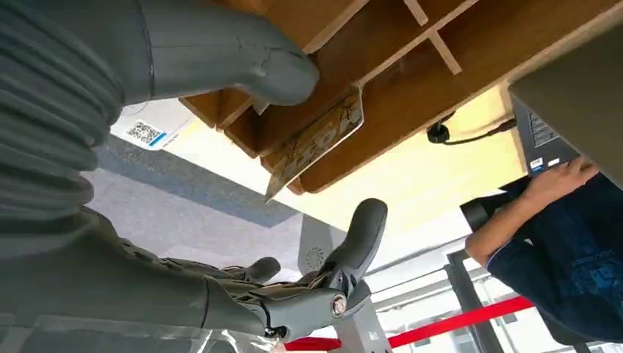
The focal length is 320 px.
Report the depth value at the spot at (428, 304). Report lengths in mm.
About 3064 mm
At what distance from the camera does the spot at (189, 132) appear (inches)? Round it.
About 12 in
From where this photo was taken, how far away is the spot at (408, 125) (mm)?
About 142 mm
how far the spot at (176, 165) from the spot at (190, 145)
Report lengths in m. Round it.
About 1.25 m
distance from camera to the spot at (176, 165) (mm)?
About 1464 mm
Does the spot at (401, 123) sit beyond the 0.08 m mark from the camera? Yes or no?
Yes
